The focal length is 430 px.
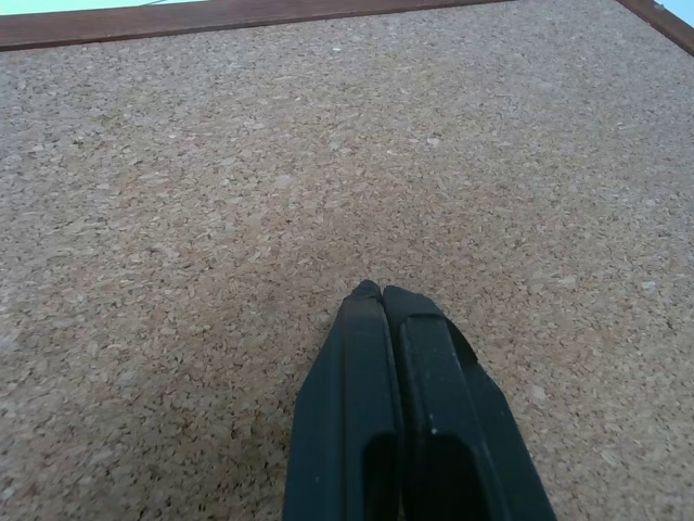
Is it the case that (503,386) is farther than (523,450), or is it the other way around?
(503,386)

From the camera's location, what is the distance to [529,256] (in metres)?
0.119

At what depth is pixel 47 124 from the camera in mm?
124

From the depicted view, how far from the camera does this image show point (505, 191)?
13.2cm

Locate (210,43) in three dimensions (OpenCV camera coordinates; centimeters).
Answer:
(-4.9, -8.0, 15.5)

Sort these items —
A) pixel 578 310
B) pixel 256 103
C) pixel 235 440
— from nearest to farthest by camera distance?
pixel 235 440
pixel 578 310
pixel 256 103

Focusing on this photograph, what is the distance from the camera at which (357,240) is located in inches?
4.51

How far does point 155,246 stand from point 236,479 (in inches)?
2.28

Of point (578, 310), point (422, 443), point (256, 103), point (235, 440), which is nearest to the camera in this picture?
point (422, 443)

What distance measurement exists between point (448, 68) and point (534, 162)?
54 millimetres

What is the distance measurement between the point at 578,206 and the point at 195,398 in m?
0.122

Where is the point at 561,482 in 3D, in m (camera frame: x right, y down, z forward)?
(0.044, 0.045, 0.087)

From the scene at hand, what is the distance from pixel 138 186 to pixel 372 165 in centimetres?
6.7

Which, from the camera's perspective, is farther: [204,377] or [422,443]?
[204,377]

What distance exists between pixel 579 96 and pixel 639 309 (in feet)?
0.318

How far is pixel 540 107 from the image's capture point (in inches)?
6.29

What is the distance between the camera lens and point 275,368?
9.3 cm

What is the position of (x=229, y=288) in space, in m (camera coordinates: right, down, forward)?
(-0.028, 0.006, 0.102)

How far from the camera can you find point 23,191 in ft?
0.361

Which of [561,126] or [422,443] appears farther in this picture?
[561,126]

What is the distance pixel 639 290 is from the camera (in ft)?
0.385

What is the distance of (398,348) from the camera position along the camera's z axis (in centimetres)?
7.1

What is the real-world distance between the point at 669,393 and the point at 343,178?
0.327 ft
